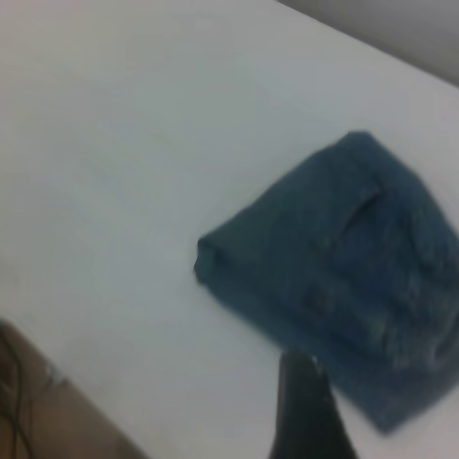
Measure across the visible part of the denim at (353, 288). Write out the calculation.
True size: about 27.5 cm
Opposite edges: (274, 184), (438, 398)
Size in pixels = sqrt((438 - 274)^2 + (398 - 184)^2) = 270 px
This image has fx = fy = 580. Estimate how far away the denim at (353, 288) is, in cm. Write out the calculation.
Depth = focal length * true size / size in pixels = 580 * 27.5 / 270 = 59.1 cm
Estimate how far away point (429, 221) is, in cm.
58.8
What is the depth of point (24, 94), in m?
0.801
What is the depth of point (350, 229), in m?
0.623
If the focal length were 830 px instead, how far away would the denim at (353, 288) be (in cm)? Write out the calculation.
Depth = focal length * true size / size in pixels = 830 * 27.5 / 270 = 84.5 cm
